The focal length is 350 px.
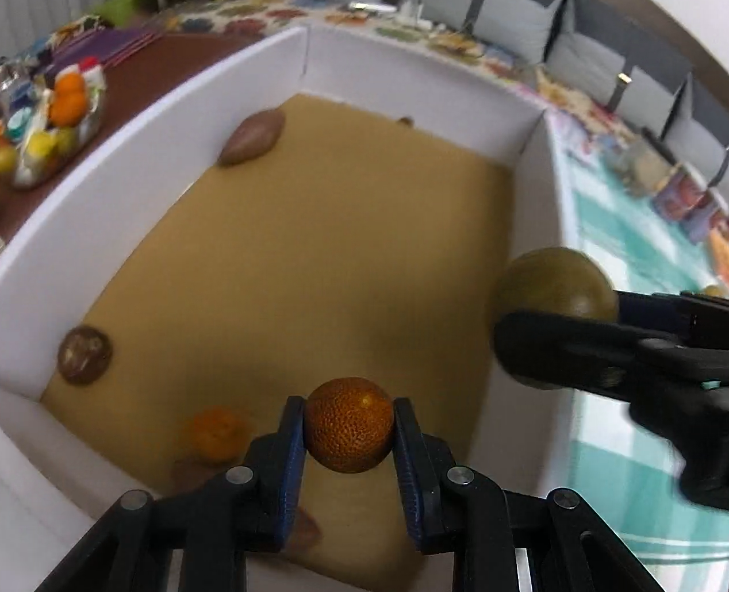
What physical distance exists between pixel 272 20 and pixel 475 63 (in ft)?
1.99

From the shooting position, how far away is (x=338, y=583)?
161 mm

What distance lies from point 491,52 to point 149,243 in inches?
47.42

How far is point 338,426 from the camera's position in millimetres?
99

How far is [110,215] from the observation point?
204mm

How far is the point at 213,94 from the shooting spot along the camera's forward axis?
10.04 inches

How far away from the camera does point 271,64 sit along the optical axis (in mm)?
316

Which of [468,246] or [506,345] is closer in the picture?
[506,345]

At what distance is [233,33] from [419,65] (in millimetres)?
807

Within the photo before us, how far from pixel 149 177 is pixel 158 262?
0.229 feet

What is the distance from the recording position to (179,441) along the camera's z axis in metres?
0.19

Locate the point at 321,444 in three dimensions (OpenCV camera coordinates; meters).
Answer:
(-0.013, 0.044, 0.098)

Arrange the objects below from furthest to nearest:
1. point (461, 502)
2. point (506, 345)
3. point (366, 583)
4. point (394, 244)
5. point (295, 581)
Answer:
point (394, 244) > point (366, 583) > point (295, 581) > point (506, 345) > point (461, 502)

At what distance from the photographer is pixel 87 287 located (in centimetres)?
20.4

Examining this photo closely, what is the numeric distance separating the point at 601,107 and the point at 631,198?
0.83m

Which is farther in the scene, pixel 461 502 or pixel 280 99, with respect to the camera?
pixel 280 99

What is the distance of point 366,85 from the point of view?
1.258 ft

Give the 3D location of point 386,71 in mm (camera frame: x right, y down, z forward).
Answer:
(28, -267, 360)

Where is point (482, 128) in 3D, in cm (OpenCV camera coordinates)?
(14.3, -20.2, 37.6)

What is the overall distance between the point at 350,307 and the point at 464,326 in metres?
0.09

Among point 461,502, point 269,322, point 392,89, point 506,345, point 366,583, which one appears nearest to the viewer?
point 461,502

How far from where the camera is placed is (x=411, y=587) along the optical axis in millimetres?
167

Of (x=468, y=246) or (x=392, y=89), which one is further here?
(x=392, y=89)
